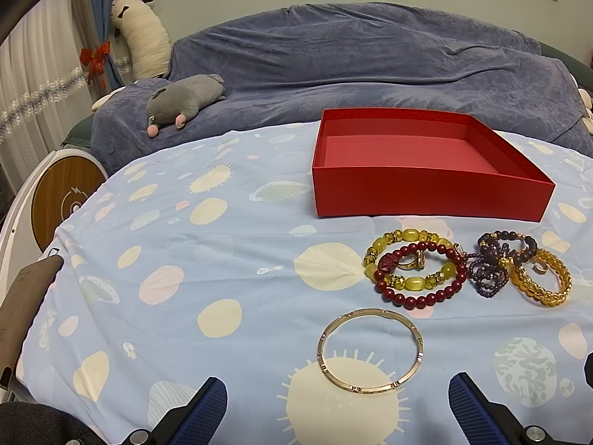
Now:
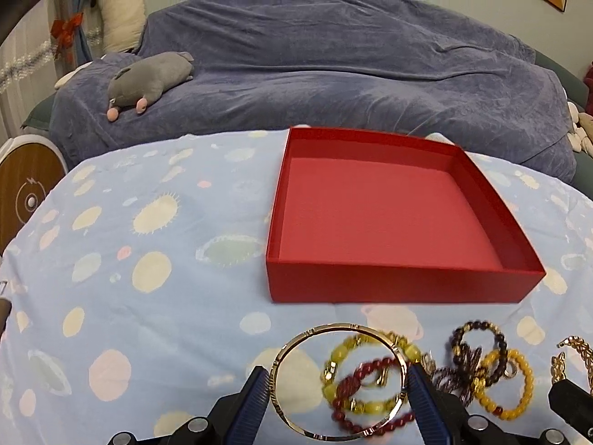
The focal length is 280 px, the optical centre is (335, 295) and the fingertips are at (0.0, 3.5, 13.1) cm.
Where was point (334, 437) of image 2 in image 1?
[377, 307]
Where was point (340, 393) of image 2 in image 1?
[381, 266]
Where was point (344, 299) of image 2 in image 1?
[380, 211]
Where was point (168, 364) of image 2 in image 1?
[221, 265]
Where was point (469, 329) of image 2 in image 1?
[496, 234]
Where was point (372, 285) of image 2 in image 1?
[405, 198]
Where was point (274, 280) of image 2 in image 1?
[320, 191]
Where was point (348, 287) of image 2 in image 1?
[383, 199]
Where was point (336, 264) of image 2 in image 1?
[369, 170]
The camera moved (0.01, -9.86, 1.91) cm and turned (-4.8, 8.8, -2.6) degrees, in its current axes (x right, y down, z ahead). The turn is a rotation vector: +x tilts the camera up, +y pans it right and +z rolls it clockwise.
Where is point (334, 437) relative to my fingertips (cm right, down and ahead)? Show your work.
In image 1: (377, 307)
Lens distortion: too large to triangulate
Depth ≈ 16.5 cm
Right of the camera ≈ -0.1 cm
Down from the camera ≈ 9.1 cm
From the fingertips = (right, down, depth) - fingertips = (-0.1, 9.1, 16.5) - (0.0, 3.5, 13.1) = (-0.1, 5.6, 3.4) cm
Would the fingertips close on that exact spot? no
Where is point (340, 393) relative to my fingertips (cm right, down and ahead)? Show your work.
In image 1: (381, 266)
Lens distortion: small
Without the rotation = (381, 266) rotated by (4.8, -8.8, 2.6) degrees = (340, 244)
Shift in y = 244 - 393 = -149 px
Pixels from centre = 244 - 295 = -51 px
Depth = (focal length × move down - pixels from centre × move ahead) / shift = (280 × (-9.86) - (-51) × 1.91) / (-149) = (-2760.8 - (-97.41)) / (-149) = -2663.39 / (-149) = 17.9 cm
Right of the camera ≈ 0.3 cm
Down from the camera ≈ 6.5 cm
From the fingertips = (right, down, depth) - fingertips = (0.3, 6.5, 17.9) - (0.0, 3.5, 13.1) = (0.3, 3.0, 4.8) cm
Would the fingertips close on that exact spot? no
